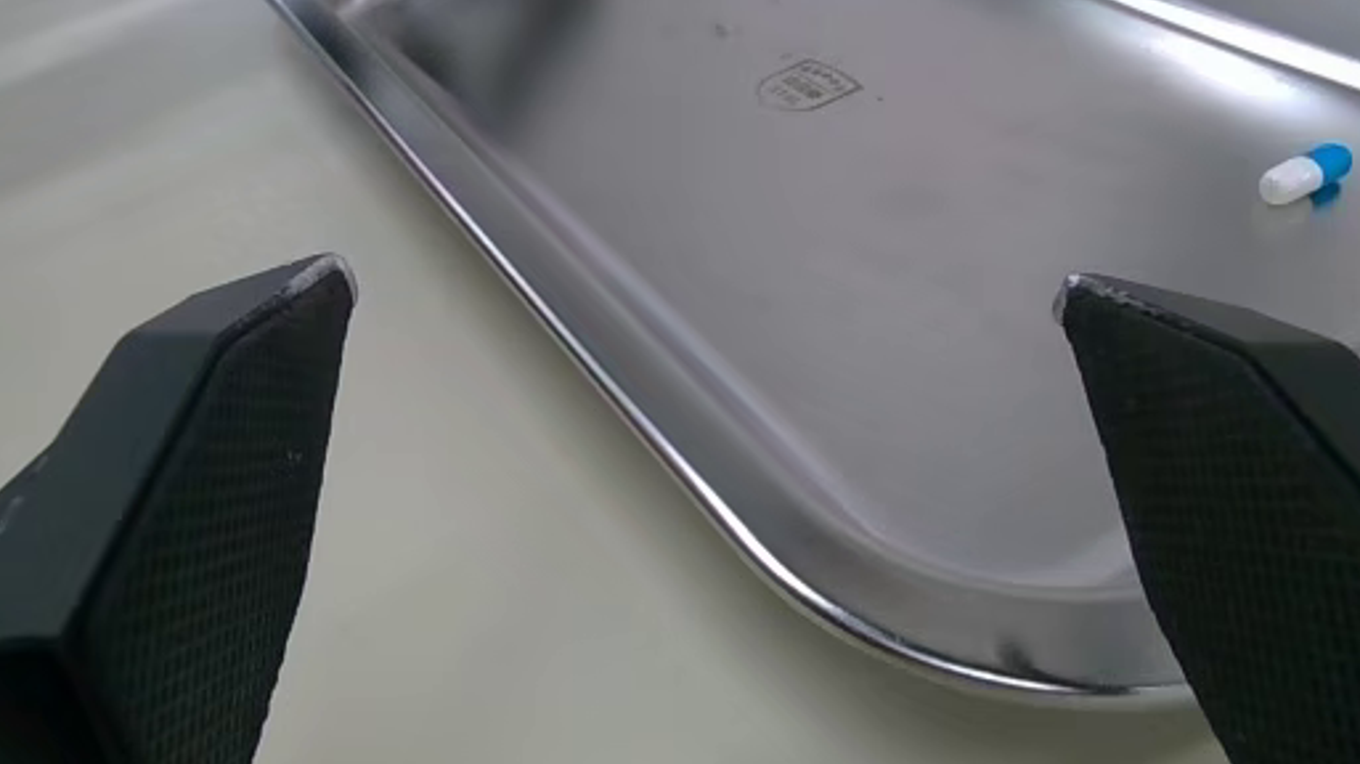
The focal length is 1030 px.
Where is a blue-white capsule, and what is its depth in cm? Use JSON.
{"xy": [1300, 176], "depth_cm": 19.2}
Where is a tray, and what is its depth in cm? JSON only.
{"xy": [786, 83], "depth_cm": 25.3}
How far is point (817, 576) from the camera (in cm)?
12.0
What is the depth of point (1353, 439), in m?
0.07
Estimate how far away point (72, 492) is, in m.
0.06
